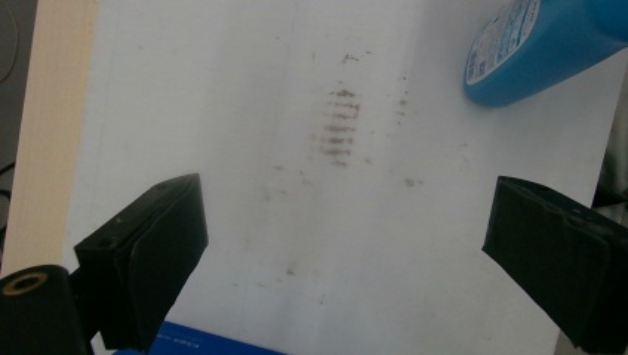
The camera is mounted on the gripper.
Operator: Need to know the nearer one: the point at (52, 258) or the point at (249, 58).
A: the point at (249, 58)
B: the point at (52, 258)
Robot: A
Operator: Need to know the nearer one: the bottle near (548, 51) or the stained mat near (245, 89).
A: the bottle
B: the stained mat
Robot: A
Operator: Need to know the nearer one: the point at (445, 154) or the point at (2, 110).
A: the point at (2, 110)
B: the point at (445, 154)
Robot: B
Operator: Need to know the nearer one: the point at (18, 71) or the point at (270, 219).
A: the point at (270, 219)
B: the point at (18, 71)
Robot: A
